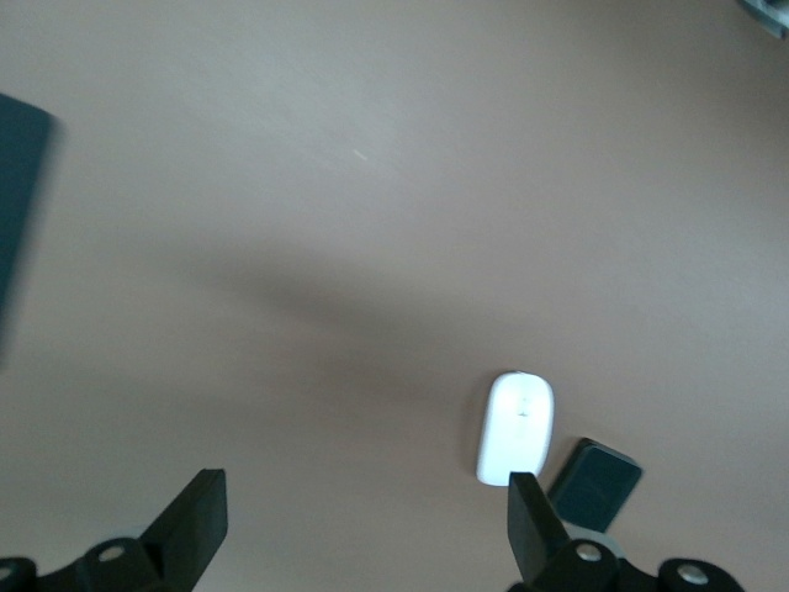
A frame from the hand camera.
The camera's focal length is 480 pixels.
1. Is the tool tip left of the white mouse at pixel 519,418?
yes
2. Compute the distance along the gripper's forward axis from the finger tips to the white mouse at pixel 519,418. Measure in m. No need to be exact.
0.26 meters
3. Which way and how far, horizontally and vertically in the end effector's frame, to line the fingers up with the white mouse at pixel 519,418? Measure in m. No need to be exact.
0.12 meters to the right; 0.07 meters down
